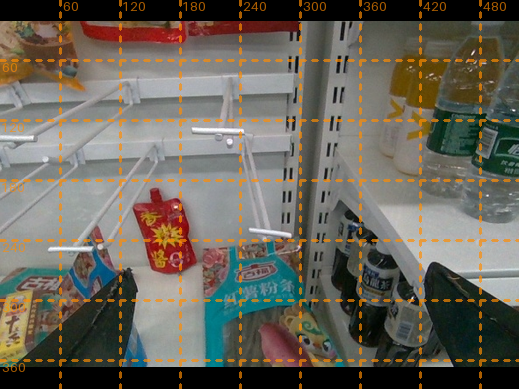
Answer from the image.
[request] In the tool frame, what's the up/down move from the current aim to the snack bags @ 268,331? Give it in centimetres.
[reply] 34.9 cm down
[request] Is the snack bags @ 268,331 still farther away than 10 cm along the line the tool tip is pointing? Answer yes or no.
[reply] yes
